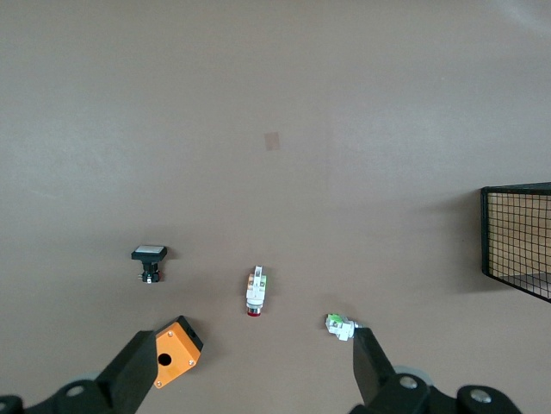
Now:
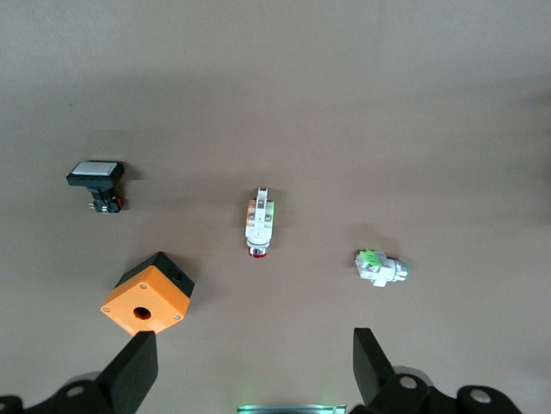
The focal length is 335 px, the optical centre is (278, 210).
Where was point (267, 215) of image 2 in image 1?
[261, 282]
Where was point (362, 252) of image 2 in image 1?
[329, 315]
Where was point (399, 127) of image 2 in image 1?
[344, 225]
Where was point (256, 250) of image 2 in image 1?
[252, 309]
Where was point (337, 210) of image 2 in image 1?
[309, 282]
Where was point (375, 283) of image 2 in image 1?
[340, 337]
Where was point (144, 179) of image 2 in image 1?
[178, 259]
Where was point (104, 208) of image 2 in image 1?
[149, 278]
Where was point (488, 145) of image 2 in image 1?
[403, 237]
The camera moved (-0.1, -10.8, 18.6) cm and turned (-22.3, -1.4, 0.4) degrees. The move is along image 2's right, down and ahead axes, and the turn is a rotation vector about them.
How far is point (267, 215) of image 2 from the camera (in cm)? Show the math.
In image 1: (261, 282)
Lens distortion: small
Corrected for the turn = (261, 282) rotated by (22.3, 1.4, -0.4) degrees = (269, 150)
Disparity in y = 150 - 215 = -65 px
Pixels from centre = 150 - 210 = -60 px
Depth = (focal length * move down - pixels from centre * move ahead) / disparity = (335 * (-10.8) - (-60) * 18.6) / (-65) = (-3618 - (-1116)) / (-65) = -2502 / (-65) = 38.5 cm
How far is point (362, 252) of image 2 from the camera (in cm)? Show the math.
In image 1: (329, 315)
Lens distortion: small
Corrected for the turn = (329, 315) rotated by (22.3, 1.4, -0.4) degrees = (335, 181)
Disparity in y = 181 - 252 = -71 px
Pixels from centre = 181 - 210 = -29 px
Depth = (focal length * move down - pixels from centre * move ahead) / disparity = (335 * (-10.8) - (-29) * 18.6) / (-71) = (-3618 - (-539.4)) / (-71) = -3078.6 / (-71) = 43.4 cm
